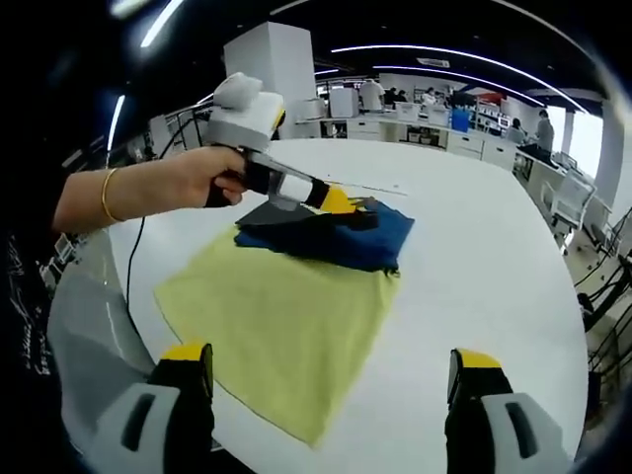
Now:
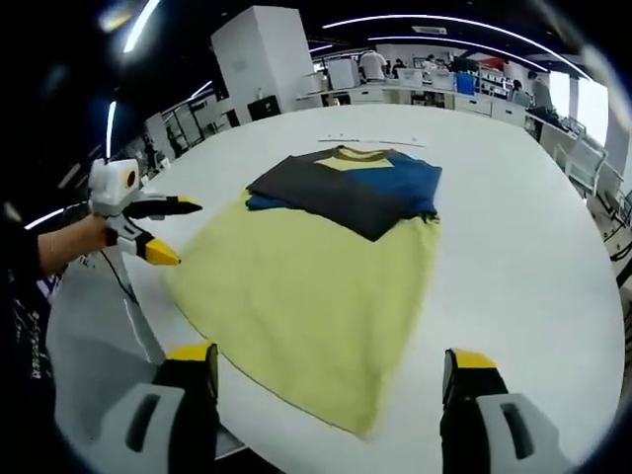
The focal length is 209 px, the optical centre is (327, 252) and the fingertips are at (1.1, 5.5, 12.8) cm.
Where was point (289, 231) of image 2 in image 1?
[269, 271]
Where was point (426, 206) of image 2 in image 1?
[389, 261]
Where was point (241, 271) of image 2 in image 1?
[226, 302]
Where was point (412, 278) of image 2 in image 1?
[365, 326]
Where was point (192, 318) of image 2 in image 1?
[178, 333]
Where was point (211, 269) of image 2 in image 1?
[199, 295]
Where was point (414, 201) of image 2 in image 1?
[380, 255]
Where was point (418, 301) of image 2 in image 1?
[366, 346]
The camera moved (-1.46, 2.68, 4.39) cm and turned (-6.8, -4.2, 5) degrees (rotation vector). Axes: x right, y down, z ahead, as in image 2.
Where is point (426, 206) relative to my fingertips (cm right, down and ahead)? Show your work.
In image 1: (389, 261)
Lens distortion: too large to triangulate
Depth ≈ 23.4 cm
Right of the camera ≈ 12.2 cm
Down from the camera ≈ -5.7 cm
Offset = (right, down, depth) − fingertips = (12.2, -5.7, 23.4) − (1.1, 5.5, 12.8) = (11.1, -11.2, 10.6) cm
Between the fingers? no
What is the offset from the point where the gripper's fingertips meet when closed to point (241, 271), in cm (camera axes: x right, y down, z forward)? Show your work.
In image 1: (226, 302)
Lens distortion: too large to triangulate
Depth ≈ 23.7 cm
Right of the camera ≈ -10.4 cm
Down from the camera ≈ 2.2 cm
Offset = (right, down, depth) − fingertips = (-10.4, 2.2, 23.7) − (1.1, 5.5, 12.8) = (-11.5, -3.3, 10.9) cm
Between the fingers? no
